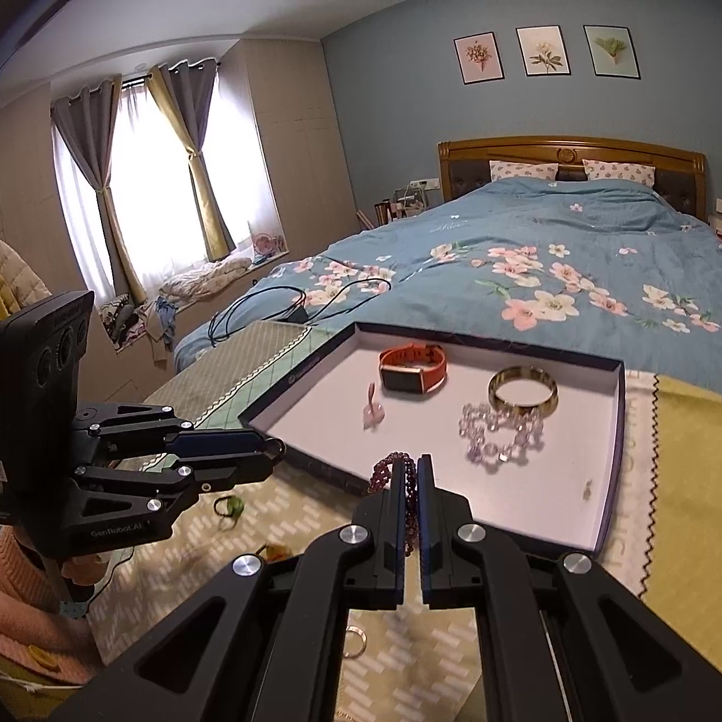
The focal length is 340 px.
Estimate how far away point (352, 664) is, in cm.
13.6
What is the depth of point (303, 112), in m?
1.974
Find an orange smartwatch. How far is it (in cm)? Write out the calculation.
Location: (398, 369)
Edge pixels: (379, 369), (446, 369)
Size in the image = 446 - 379 = 67 px
True size ≈ 6.2 cm
Distance = focal length * true size / size in the image = 340 * 6.2 / 67 = 31.5 cm
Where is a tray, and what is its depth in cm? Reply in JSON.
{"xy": [543, 500], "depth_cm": 20.2}
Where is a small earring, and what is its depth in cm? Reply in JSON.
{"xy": [373, 412], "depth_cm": 29.2}
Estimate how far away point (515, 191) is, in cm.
157.5
